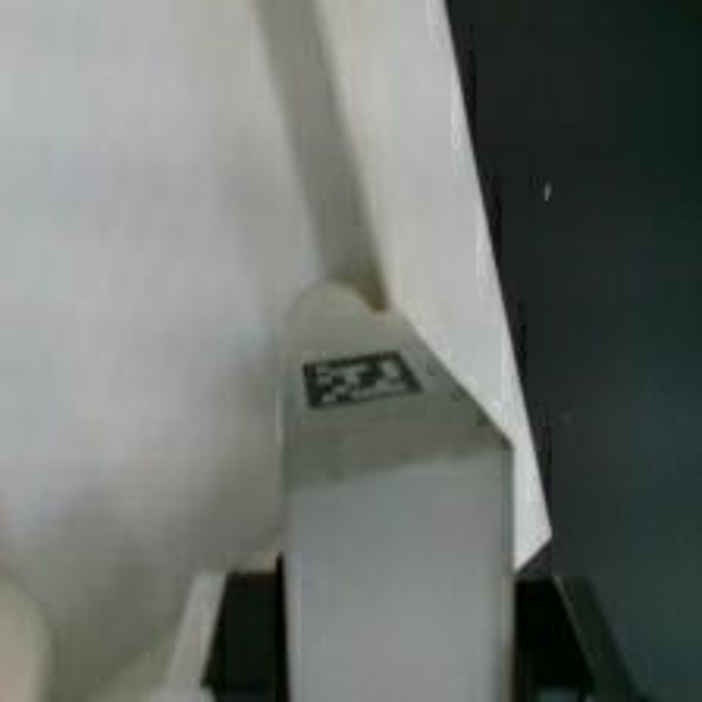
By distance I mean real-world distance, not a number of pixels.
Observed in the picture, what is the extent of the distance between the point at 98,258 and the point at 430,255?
0.303 ft

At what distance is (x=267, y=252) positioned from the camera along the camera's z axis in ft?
0.476

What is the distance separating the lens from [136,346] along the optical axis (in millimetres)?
144

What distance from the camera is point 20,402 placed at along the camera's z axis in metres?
0.142

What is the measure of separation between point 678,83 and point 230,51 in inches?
5.45

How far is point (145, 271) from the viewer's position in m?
0.142

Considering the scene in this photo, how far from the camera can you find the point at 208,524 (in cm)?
15.3

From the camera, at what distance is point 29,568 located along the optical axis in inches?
5.85

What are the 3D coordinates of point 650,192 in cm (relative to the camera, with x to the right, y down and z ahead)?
(9.5, -2.8, 16.1)

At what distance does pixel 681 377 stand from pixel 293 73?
0.467 feet

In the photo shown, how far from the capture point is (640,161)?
6.26 inches

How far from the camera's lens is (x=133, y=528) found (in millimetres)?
150

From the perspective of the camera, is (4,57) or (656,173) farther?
(656,173)

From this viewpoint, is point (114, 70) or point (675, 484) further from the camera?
point (675, 484)

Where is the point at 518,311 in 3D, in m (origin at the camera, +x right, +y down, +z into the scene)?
(0.053, -0.006, 0.161)

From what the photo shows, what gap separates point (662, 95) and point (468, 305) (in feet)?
0.275

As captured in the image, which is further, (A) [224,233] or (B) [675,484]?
(B) [675,484]
